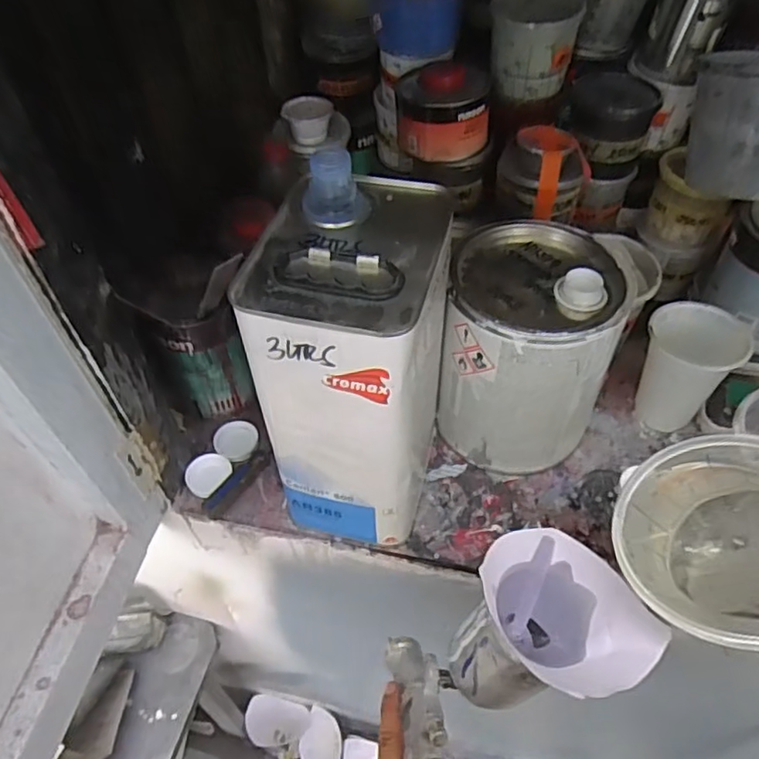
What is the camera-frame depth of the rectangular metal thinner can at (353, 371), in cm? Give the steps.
Opposite edges: (348, 153), (312, 531)
Real span across the view ≈ 31.9 cm
Span in the image = √((348 - 312)² + (531 - 153)²) = 380 px
Focal length ≈ 610 px
Depth = focal length × real span / span in the image = 610 × 31.9 / 380 = 51.2 cm
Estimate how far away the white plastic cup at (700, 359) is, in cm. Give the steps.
Opposite edges: (677, 301), (677, 430)
Real span across the view ≈ 13.2 cm
Span in the image = 430 - 301 = 129 px
Depth = focal length × real span / span in the image = 610 × 13.2 / 129 = 62.4 cm
